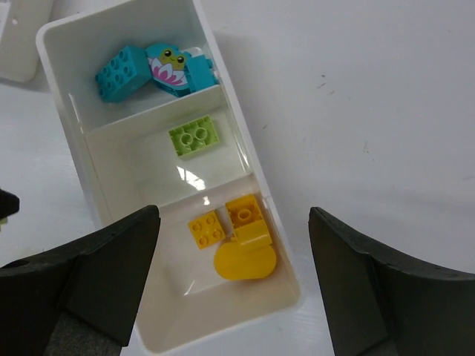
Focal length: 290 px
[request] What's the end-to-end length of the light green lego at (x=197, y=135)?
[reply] 4.6 cm
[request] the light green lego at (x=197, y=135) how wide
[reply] 3.1 cm
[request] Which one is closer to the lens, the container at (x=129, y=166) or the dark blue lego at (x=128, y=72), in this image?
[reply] the dark blue lego
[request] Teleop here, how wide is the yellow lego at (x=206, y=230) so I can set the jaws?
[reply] 3.1 cm
